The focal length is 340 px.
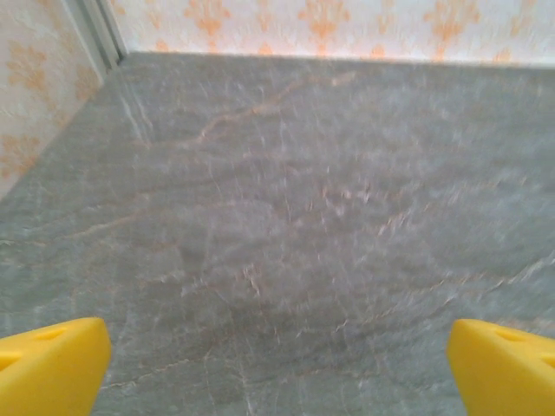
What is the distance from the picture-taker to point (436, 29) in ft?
1.267

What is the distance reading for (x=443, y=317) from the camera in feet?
0.664

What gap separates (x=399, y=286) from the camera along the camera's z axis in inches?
8.54

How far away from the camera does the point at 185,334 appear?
20.5 centimetres

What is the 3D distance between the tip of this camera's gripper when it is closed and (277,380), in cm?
11.0

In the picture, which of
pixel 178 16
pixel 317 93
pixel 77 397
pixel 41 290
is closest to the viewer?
pixel 77 397

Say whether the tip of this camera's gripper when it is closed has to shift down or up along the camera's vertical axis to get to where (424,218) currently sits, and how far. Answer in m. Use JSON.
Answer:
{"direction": "up", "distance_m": 0.027}

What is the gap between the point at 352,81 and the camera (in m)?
0.370

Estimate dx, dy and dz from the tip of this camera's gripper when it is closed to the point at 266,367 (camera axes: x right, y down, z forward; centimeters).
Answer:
(-0.5, 5.4, 9.7)

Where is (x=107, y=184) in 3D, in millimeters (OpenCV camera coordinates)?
(-141, -21, 289)

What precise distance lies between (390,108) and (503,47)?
178mm

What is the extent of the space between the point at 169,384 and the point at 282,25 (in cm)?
39.9

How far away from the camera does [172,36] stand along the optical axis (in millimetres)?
449

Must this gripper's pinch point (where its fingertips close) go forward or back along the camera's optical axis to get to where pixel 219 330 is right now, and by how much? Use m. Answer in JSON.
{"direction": "forward", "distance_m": 0.111}

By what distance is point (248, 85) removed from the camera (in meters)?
0.377

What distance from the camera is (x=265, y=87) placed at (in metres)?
0.373

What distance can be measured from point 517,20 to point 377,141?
232mm

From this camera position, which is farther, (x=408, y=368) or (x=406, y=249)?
(x=406, y=249)

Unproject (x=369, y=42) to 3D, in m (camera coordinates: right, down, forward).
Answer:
(0.117, -0.202, 0.411)

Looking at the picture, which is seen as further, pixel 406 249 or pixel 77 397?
pixel 406 249

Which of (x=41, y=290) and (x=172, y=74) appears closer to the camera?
(x=41, y=290)

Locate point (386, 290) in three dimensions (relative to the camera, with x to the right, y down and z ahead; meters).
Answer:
(0.072, 0.052, 0.215)

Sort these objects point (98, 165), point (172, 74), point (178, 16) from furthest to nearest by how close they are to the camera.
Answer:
1. point (178, 16)
2. point (172, 74)
3. point (98, 165)

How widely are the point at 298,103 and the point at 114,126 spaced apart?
188 millimetres

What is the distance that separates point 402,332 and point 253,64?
1.099 feet

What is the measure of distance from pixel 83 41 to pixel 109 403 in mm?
437

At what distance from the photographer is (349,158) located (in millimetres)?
294
